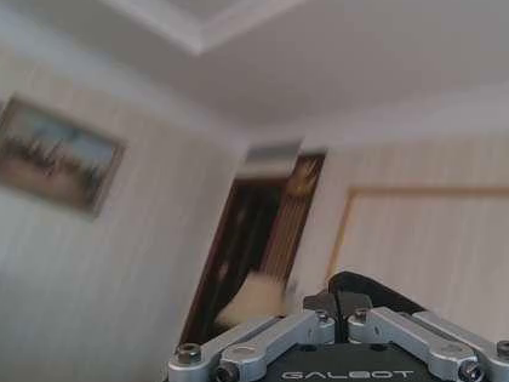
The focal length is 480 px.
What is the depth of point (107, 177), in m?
3.514
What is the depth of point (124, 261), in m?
3.600
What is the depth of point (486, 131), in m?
2.349
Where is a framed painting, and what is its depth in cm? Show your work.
Position in the image: (50, 154)
Endpoints: (35, 195), (65, 117)
Apparent size = √((65 − 35)² + (195 − 117)²) = 84 px
Real size ≈ 57.6 cm
Depth = focal length × real size / apparent size = 480 × 57.6 / 84 = 329.1 cm
